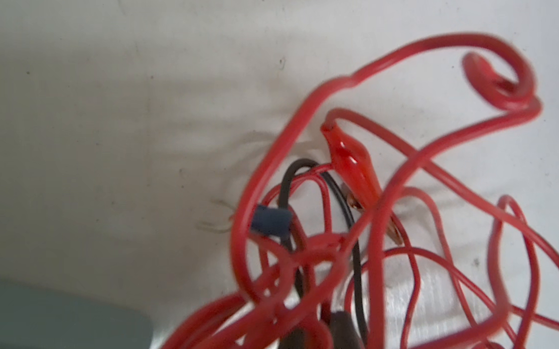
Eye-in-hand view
Need depth of the surface at (34,215) from the camera. (Unit: centimeters) Digits only.
=> 11.8
Need depth of the surface at (129,191) from the camera. (Unit: centimeters) Digits only.
=> 12.4
Need depth of the surface at (212,211) from the camera. (Unit: centimeters) Digits only.
=> 13.1
Need depth of the surface at (453,330) from the camera. (Unit: centimeters) Digits only.
=> 16.1
